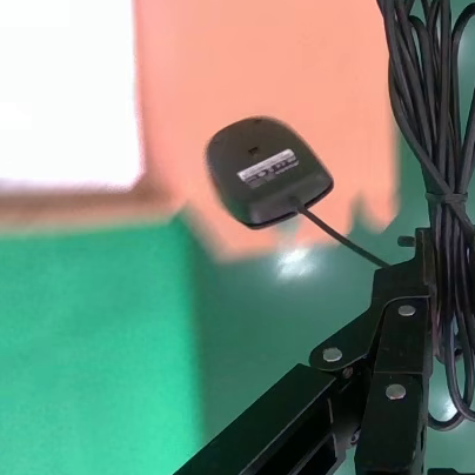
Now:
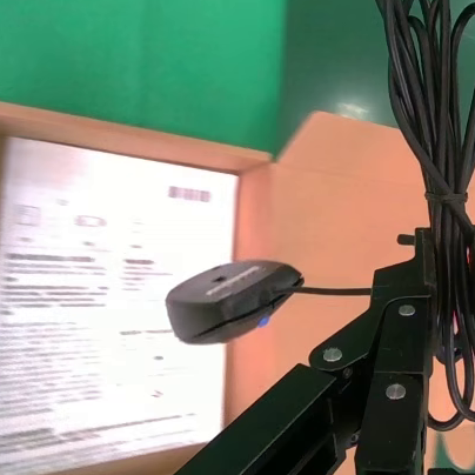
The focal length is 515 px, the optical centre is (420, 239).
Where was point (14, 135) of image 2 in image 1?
out of view
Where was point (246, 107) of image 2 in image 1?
out of view
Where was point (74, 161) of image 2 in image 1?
out of view
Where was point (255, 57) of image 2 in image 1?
out of view
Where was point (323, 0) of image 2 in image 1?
out of view
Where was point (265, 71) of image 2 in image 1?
out of view
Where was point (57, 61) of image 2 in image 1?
out of view
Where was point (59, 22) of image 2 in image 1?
out of view
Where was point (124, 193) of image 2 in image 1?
out of view
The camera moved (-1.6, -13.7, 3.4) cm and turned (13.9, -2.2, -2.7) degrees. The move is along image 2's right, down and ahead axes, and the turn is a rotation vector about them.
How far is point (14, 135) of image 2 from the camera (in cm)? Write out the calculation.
Match in image 1: out of view, so can't triangulate
Depth ≈ 30.2 cm
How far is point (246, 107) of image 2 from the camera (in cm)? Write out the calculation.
Match in image 1: out of view, so can't triangulate
Depth ≈ 42.7 cm
